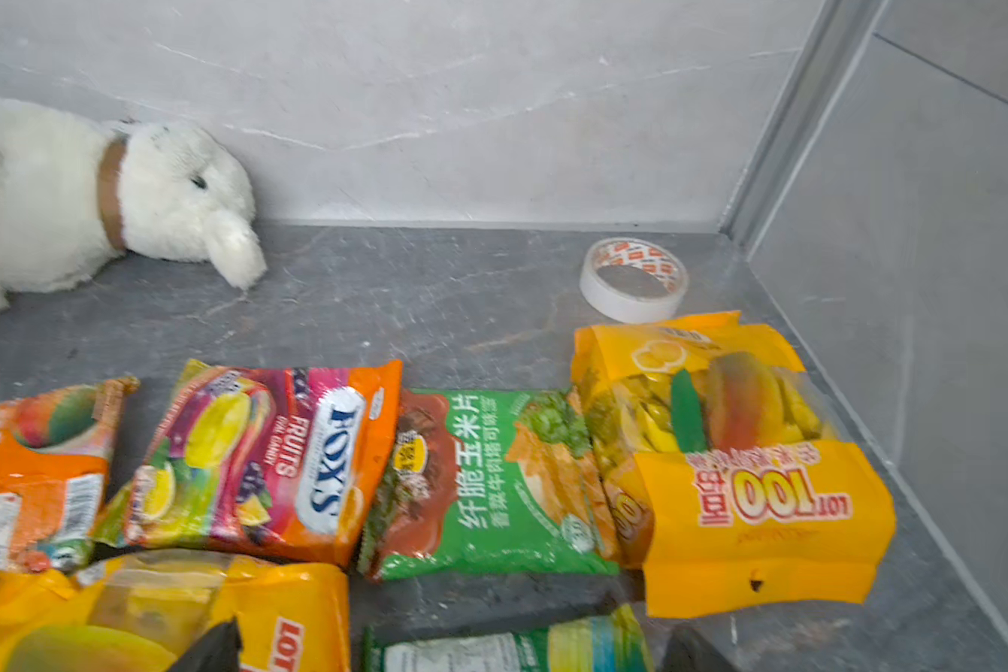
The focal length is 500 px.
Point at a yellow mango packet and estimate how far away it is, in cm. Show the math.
Position in the image: (752, 513)
Edge pixels: (602, 477), (861, 450)
Size in the image = sqrt((861 - 602)**2 + (477 - 450)**2) = 260 px
True size ~ 14.2 cm
Distance = focal length * true size / size in the image = 500 * 14.2 / 260 = 27.3 cm
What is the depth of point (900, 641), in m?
0.28
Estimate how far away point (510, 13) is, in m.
0.43
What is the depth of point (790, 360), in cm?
31.9
